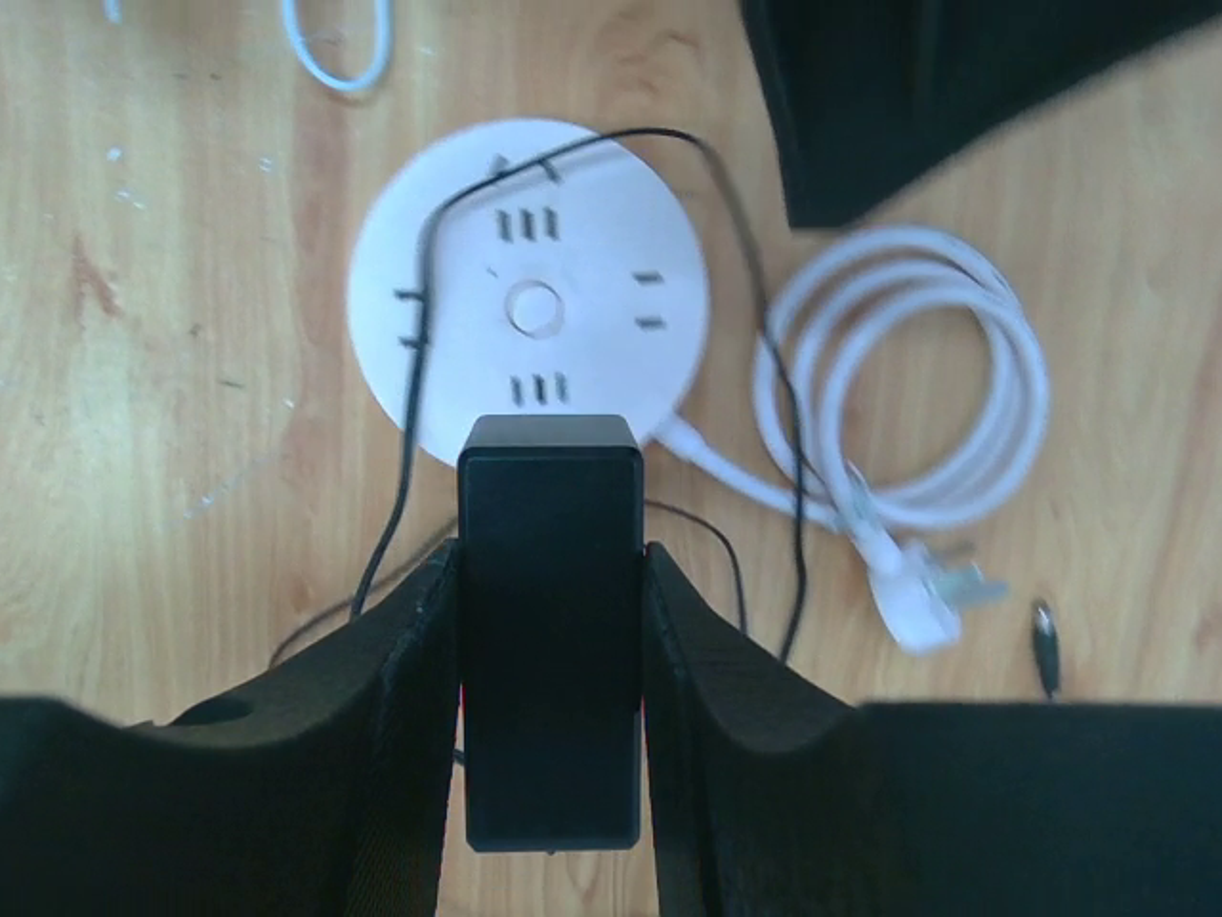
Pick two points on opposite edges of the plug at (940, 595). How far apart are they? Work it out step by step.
Real size ≈ 3.4 cm
Edges: (915, 543), (959, 632)
Size in the image = √((959 - 915)² + (632 - 543)²) = 99 px
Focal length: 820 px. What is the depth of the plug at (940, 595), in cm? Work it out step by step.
Depth = focal length · real size / size in the image = 820 · 3.4 / 99 = 28.2 cm
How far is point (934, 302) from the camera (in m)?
0.273
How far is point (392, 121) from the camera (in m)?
0.238
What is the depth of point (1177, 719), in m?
0.034
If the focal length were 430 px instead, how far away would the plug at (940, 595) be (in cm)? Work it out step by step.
Depth = focal length · real size / size in the image = 430 · 3.4 / 99 = 14.8 cm
